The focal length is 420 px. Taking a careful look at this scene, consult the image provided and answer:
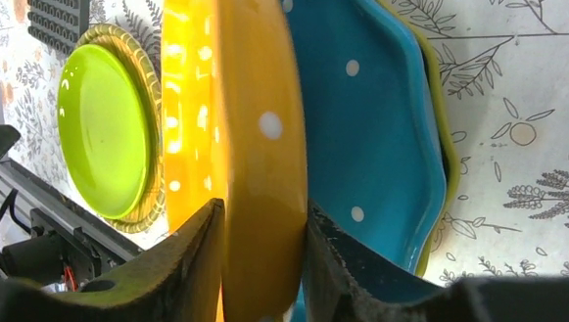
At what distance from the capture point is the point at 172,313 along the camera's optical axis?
7.6cm

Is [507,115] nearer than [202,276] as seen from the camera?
No

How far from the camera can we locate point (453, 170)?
0.619ft

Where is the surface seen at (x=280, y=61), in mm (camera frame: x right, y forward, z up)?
(-1, 128, 30)

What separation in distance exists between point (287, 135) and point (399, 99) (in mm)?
58

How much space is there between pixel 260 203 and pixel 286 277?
1.00 inches

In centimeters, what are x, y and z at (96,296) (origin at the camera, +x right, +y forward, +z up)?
(-2.9, 6.4, -2.1)

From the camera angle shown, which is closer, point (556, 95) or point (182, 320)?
point (182, 320)

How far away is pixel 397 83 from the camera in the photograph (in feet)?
0.531

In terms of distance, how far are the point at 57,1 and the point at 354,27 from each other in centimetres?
36.9

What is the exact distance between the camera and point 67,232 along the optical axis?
508mm

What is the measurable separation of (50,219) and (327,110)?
1.599ft

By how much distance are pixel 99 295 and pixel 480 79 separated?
0.554 ft

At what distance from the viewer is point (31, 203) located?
570 mm

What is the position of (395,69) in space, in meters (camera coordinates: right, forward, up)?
(0.041, 0.161, 0.034)

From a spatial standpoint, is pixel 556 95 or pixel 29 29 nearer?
pixel 556 95

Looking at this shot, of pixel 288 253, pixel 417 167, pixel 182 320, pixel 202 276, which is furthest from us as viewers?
pixel 417 167

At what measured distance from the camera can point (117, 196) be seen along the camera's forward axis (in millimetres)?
369

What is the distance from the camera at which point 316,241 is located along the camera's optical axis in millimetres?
106

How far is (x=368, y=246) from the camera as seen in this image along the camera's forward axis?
180mm

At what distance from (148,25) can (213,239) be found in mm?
256

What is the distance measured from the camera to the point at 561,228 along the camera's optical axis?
0.171 m

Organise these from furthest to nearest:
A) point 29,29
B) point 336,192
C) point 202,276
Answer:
point 29,29, point 336,192, point 202,276
